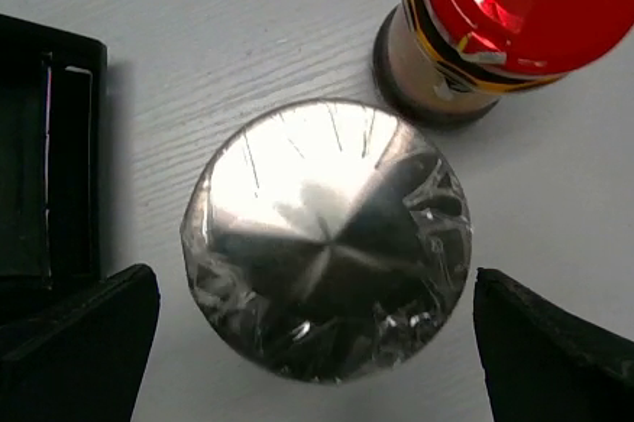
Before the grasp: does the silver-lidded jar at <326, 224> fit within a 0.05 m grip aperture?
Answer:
No
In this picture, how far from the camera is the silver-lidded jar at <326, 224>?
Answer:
Depth: 130 mm.
